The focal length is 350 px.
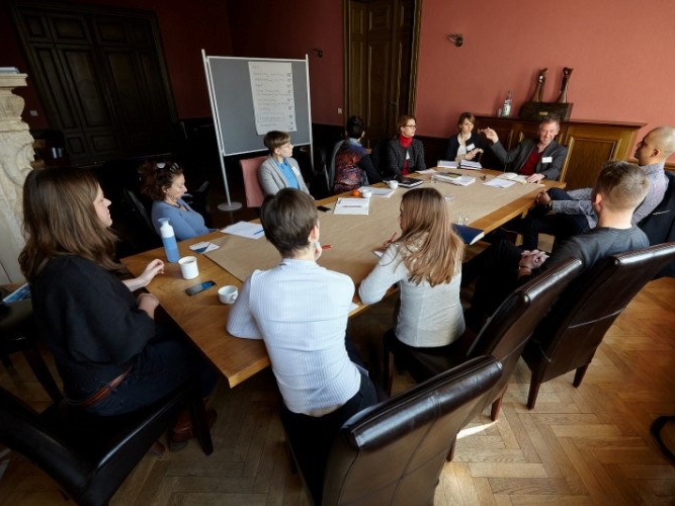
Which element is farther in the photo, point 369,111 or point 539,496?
point 369,111

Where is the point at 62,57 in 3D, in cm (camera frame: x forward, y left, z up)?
(582, 439, 313)

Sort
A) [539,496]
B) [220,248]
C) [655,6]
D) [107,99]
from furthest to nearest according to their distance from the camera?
[107,99] → [655,6] → [220,248] → [539,496]

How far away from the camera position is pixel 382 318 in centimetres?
244

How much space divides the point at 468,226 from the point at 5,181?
2890mm

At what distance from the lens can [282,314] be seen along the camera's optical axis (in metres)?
0.96

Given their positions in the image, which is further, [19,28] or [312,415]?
[19,28]

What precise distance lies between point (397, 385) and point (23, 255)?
1677mm

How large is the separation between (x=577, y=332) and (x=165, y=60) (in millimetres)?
7839

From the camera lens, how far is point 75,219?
112 centimetres

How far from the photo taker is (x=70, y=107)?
6084mm

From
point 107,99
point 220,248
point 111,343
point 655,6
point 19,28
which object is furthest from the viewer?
point 107,99

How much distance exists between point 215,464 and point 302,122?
14.7 feet

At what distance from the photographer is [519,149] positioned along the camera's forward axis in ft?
11.0

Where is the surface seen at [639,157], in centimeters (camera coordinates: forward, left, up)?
(218, -195, 62)

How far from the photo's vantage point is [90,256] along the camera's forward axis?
45.3 inches

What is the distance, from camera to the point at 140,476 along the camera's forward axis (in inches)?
59.8

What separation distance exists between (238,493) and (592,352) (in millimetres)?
1737

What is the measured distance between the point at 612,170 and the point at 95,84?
754cm

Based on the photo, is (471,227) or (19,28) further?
(19,28)

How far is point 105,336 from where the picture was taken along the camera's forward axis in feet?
3.50

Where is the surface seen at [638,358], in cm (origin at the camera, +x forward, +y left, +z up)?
(203, -181, -64)

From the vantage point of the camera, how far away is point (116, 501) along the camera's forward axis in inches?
56.6
